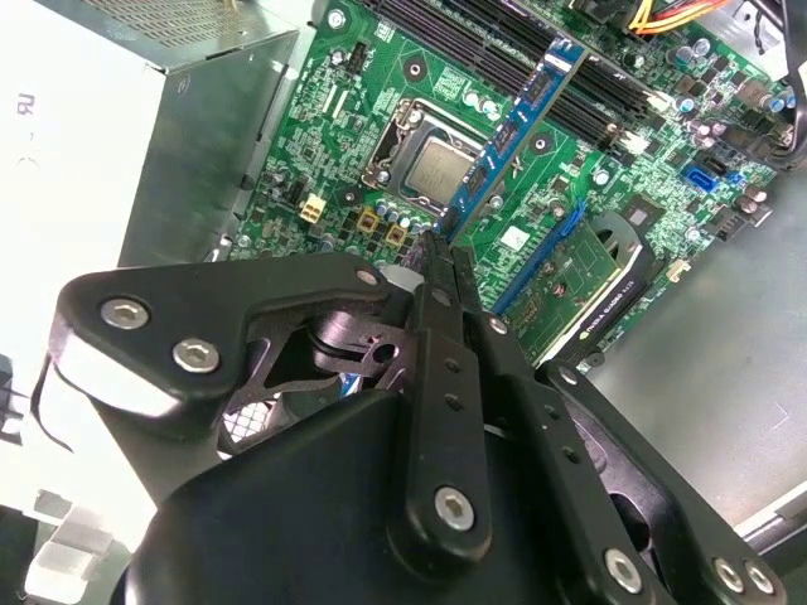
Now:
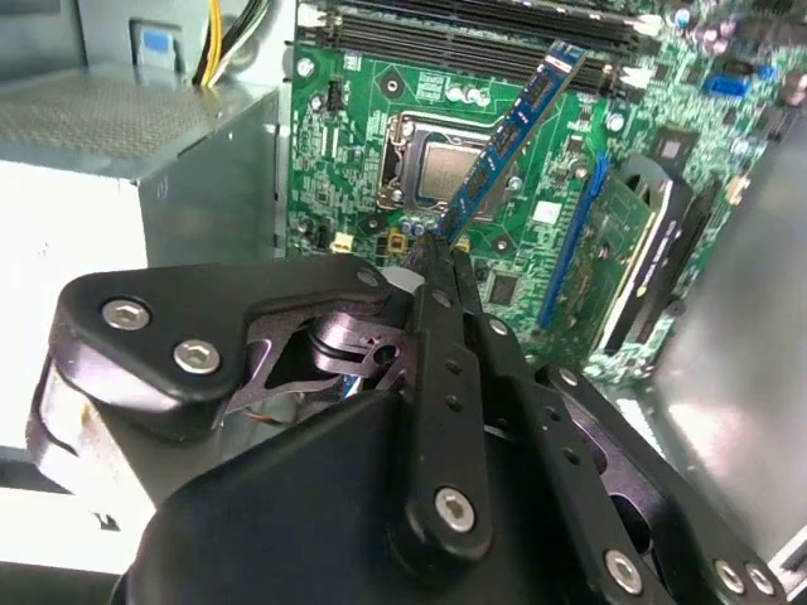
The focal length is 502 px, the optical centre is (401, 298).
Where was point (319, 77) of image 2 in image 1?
[347, 34]
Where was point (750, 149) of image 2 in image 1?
[699, 239]
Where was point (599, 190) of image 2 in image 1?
[569, 233]
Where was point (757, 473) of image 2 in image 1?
hidden
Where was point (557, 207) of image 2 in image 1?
[526, 236]
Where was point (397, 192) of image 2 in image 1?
[384, 173]
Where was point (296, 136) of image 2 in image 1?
[303, 84]
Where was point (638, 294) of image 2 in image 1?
[581, 337]
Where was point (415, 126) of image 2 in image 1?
[423, 116]
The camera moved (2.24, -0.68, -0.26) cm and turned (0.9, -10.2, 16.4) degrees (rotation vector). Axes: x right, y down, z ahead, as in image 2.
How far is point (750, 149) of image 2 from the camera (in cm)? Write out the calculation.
Same point in image 1: (699, 239)
Lens distortion: small
With the camera's turn undone = (699, 239) rotated by (-0.9, 10.2, -16.4) degrees = (800, 134)
Shift in x = 800 - 750 = 50 px
Pixels from centre = 800 - 401 = 399 px
Depth = (focal length × move right - pixels from centre × move ahead) / shift = (502 × 2.24 - 399 × (-0.26)) / 50 = (1124.48 - (-103.74)) / 50 = 1228.22 / 50 = 24.6 cm
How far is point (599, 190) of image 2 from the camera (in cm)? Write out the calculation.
Same point in image 1: (569, 233)
Lens distortion: small
With the camera's turn undone = (569, 233) rotated by (-0.9, 10.2, -16.4) degrees = (647, 175)
Shift in x = 647 - 599 = 48 px
Pixels from centre = 647 - 401 = 246 px
Depth = (focal length × move right - pixels from centre × move ahead) / shift = (502 × 2.24 - 246 × (-0.26)) / 48 = (1124.48 - (-63.96)) / 48 = 1188.44 / 48 = 24.8 cm
